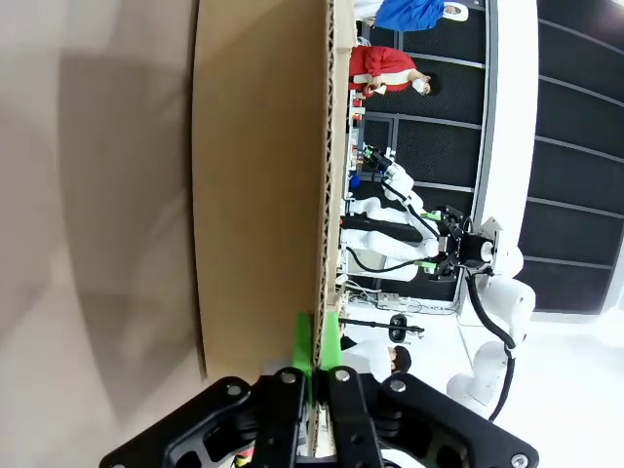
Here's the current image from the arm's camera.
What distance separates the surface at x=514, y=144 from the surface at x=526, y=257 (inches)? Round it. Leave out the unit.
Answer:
66
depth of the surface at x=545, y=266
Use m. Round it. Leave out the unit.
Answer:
4.53
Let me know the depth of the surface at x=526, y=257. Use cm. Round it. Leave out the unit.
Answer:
454
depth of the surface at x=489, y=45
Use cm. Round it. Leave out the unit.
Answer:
371
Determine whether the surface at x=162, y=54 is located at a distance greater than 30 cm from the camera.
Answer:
no
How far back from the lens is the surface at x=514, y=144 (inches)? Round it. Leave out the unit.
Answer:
156
